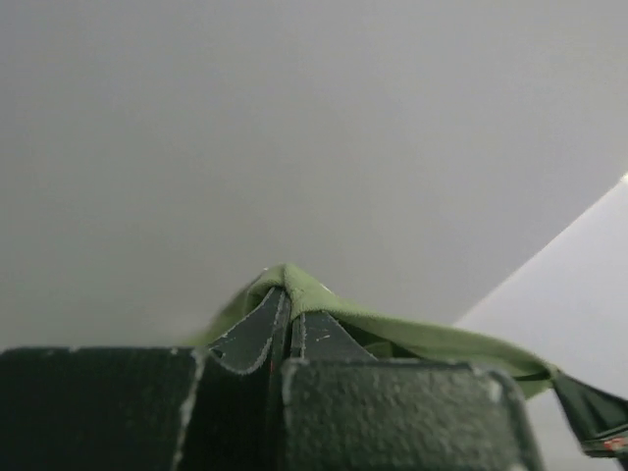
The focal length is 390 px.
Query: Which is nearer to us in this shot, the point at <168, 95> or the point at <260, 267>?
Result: point at <168, 95>
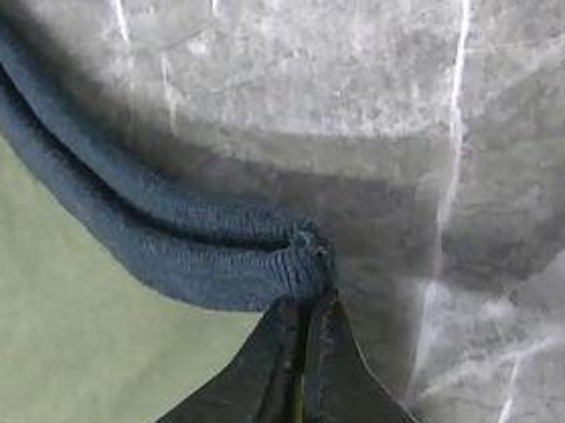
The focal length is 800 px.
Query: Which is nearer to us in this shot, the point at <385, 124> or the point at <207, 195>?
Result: point at <385, 124>
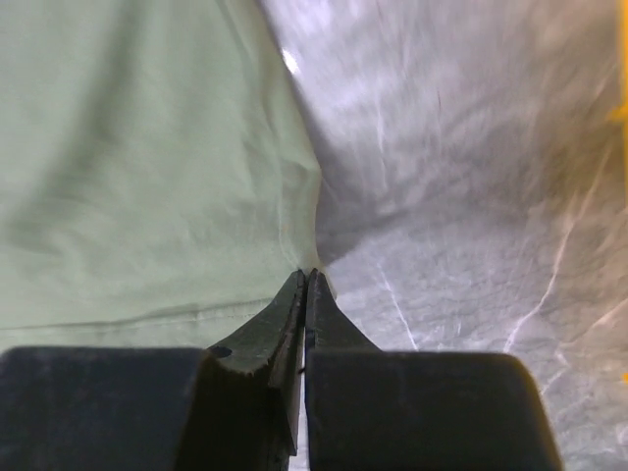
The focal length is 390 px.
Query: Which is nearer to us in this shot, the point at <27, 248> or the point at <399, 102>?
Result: point at <399, 102>
